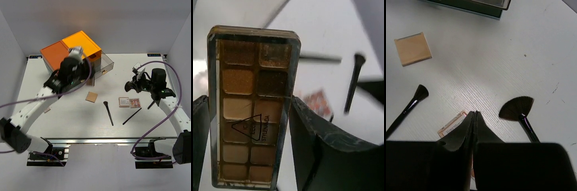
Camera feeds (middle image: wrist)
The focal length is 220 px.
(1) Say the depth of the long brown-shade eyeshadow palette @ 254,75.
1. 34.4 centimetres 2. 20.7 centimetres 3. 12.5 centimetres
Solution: 3
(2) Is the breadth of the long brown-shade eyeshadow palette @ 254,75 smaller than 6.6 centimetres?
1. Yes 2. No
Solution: 1
